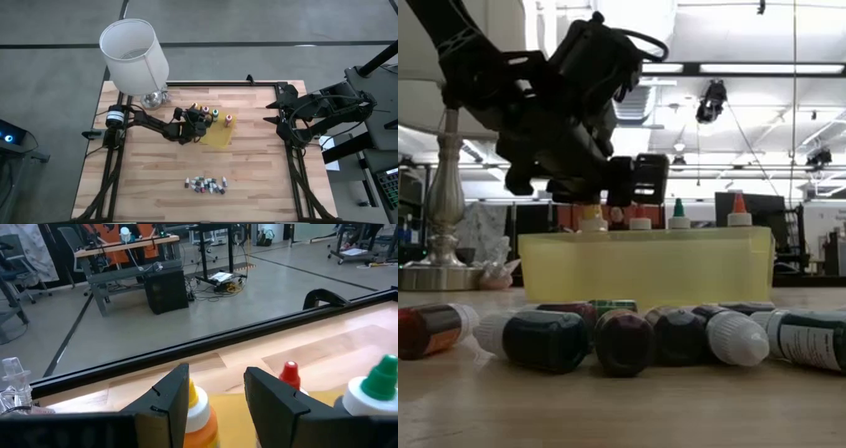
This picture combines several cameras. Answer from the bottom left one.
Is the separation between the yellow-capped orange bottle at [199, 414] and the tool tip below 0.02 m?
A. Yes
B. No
B
